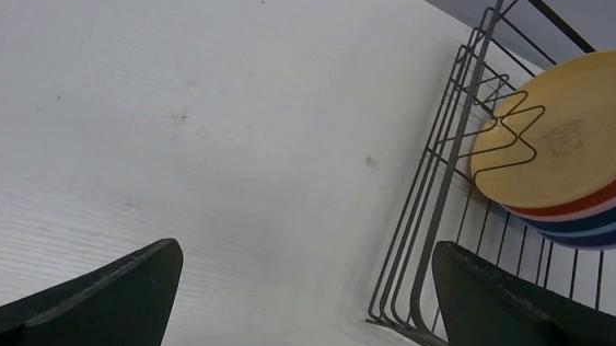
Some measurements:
What forward distance along the approach axis separates the fingertips from the rack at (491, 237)? Round it. Spell it out. Twenty centimetres.
Robot, how far are your fingertips from the plate at (605, 102)? Round it. Spell it out. Forty-one centimetres.
The rack: left or right of the hand? Right.
